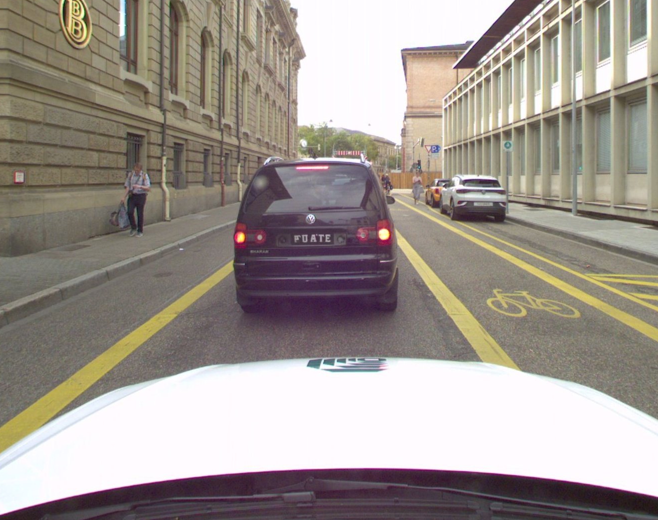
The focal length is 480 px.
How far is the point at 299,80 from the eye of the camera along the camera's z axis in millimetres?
51772

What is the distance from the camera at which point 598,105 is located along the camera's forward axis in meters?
16.2

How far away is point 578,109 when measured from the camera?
17530 mm

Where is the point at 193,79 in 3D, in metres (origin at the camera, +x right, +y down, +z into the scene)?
(-5.19, -6.81, 17.78)

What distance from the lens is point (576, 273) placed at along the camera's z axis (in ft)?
25.6

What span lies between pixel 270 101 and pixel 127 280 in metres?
30.2

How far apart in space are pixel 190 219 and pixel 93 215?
535cm

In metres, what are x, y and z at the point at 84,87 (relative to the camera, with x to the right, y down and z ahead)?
(-5.35, -3.73, 10.25)

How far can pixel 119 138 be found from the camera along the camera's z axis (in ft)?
40.1

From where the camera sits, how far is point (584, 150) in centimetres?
1680

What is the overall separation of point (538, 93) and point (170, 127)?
1643 centimetres

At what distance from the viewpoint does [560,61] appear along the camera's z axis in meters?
18.1

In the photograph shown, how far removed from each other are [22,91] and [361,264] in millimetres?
7381

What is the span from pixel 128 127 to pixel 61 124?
3252mm

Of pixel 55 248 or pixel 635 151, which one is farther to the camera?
pixel 635 151

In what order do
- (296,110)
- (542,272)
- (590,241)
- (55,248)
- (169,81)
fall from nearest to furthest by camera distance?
(542,272), (55,248), (590,241), (169,81), (296,110)

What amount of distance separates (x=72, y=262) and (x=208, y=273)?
2278 mm

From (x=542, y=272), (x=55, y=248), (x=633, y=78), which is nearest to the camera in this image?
(x=542, y=272)

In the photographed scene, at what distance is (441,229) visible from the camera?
13.9 metres

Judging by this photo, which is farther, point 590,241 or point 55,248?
point 590,241

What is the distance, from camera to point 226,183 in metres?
24.2

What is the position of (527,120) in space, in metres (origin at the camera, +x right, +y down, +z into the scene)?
(9.49, -6.54, 22.04)

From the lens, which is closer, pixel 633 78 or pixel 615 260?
pixel 615 260
